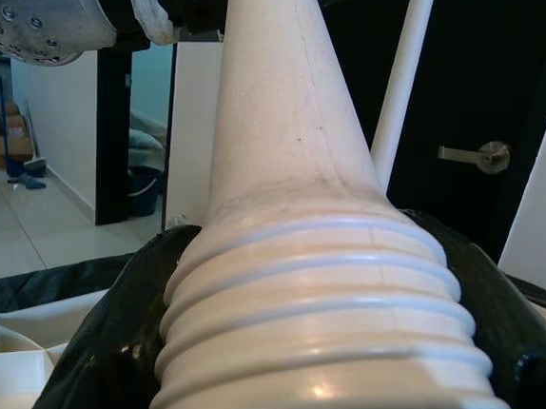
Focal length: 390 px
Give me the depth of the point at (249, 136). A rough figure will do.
about 7 cm
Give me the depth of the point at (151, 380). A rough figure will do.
about 6 cm
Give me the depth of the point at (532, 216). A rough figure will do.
about 66 cm
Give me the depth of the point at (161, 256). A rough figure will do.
about 7 cm
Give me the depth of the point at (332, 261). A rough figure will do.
about 6 cm
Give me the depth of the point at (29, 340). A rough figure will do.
about 27 cm
